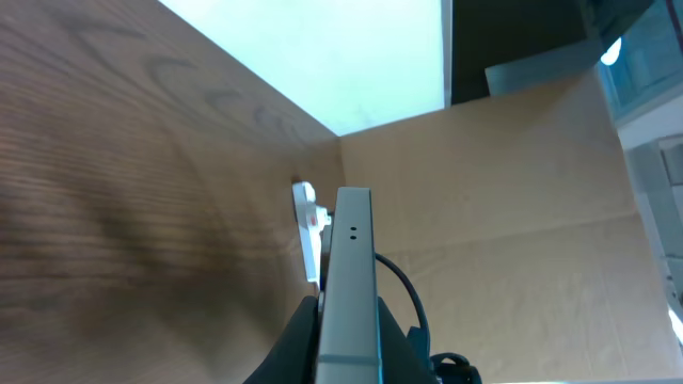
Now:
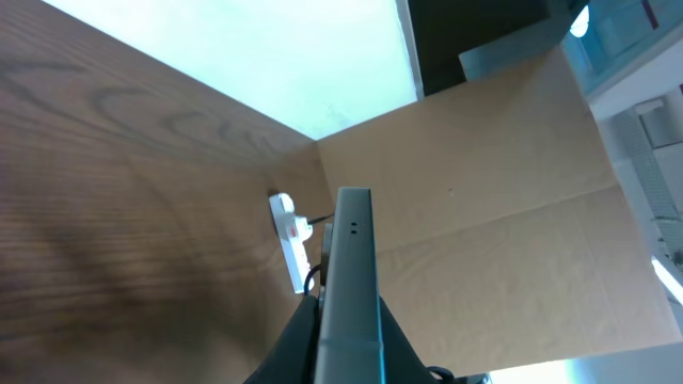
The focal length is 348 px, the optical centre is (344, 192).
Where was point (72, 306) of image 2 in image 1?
[113, 258]
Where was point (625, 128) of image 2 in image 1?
[645, 161]
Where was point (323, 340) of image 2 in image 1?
on the gripper
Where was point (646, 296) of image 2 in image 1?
[654, 328]
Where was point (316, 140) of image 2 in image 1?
[339, 136]
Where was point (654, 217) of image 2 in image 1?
[665, 254]
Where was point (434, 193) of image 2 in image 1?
[451, 202]
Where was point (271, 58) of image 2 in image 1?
[313, 48]
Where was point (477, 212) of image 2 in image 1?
[492, 225]
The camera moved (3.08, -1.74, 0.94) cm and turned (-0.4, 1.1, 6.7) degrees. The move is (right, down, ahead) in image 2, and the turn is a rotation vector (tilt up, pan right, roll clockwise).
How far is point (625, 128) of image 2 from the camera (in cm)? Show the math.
Match in image 1: (645, 161)
Lens distortion: small
Without the rotation = (645, 161) rotated by (0.4, -1.1, -6.7) degrees = (628, 125)
Disparity in x = 628 - 625 = 3 px, too small to triangulate
Depth ≈ 278.1 cm
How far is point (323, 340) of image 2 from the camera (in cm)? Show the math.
Match in image 1: it moves with the camera, so can't triangulate
Depth ≈ 6.8 cm
